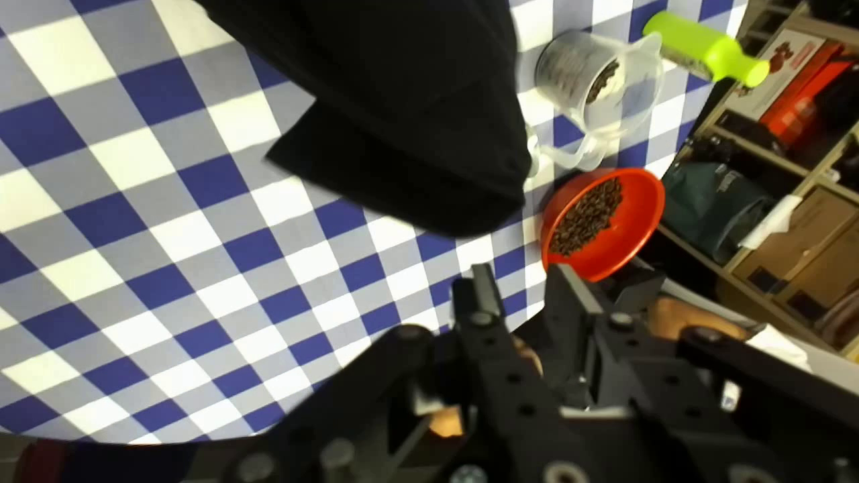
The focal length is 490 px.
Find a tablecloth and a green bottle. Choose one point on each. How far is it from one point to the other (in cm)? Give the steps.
Tablecloth: pixel (168, 235), depth: about 44.8 cm
Green bottle: pixel (698, 43), depth: about 45.9 cm
Difference in the image plane: about 51.9 cm
Depth difference = 45.9 - 44.8 = 1.1 cm
Distance = sqrt(difference in the image plane^2 + depth difference^2) = sqrt(51.9^2 + 1.1^2) = 51.9 cm
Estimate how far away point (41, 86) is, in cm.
34.5
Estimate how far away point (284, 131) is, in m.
0.44
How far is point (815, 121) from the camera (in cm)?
150.4
